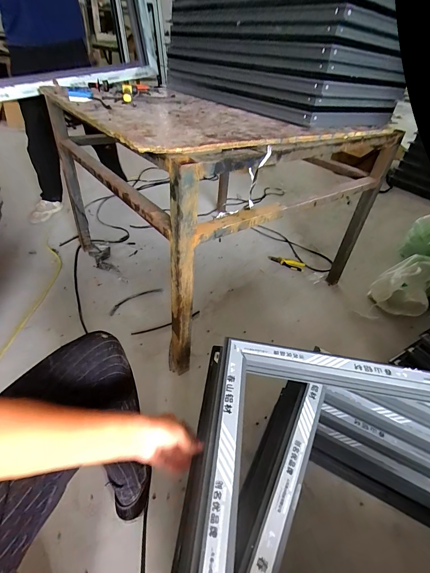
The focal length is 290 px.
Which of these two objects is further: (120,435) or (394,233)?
(394,233)

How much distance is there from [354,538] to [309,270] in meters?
1.134

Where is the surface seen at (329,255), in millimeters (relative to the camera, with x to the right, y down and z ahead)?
(666, -180, 1694)

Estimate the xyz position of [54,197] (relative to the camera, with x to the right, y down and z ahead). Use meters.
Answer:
(-0.942, -0.518, 1.701)

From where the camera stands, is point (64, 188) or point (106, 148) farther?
point (64, 188)

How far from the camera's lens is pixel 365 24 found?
0.786m

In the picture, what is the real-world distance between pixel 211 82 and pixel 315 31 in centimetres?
36.5

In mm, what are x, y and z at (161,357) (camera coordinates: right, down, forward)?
(-197, 263, 1072)

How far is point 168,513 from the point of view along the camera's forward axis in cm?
73.8

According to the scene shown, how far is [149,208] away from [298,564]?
961 millimetres

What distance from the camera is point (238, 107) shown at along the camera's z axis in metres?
1.039

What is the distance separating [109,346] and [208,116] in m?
0.773

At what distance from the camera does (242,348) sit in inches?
22.57

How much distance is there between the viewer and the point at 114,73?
4.254 feet

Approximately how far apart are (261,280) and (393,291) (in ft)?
1.968

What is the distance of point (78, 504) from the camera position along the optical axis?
743 millimetres

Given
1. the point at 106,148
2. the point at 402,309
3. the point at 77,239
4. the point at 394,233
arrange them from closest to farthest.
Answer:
the point at 402,309 → the point at 106,148 → the point at 77,239 → the point at 394,233

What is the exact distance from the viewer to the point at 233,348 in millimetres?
573

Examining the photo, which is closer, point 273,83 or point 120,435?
point 120,435

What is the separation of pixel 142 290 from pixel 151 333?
265mm

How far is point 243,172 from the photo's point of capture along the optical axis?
198.0 centimetres

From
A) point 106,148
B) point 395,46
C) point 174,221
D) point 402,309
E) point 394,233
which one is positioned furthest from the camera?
point 394,233

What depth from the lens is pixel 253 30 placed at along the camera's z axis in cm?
94.9
